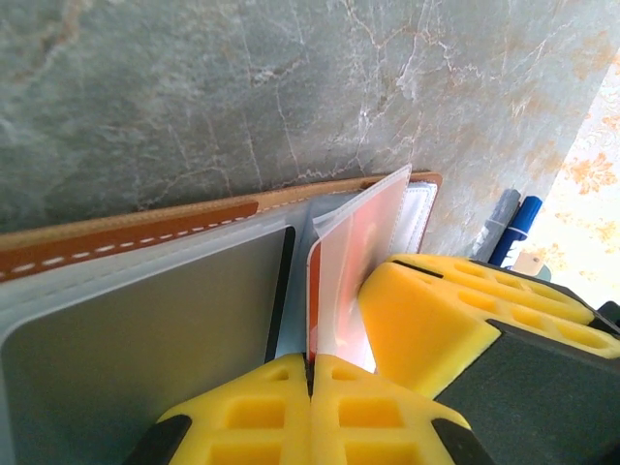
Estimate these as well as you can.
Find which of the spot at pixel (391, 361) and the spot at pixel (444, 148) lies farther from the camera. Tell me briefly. The spot at pixel (444, 148), by depth.
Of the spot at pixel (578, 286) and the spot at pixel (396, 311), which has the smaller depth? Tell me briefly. The spot at pixel (396, 311), it seems.
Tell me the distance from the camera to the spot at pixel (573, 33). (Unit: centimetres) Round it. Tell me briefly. Roughly 23 centimetres.
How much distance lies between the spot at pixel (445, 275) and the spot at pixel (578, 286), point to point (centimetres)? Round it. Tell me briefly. About 57 centimetres apart.
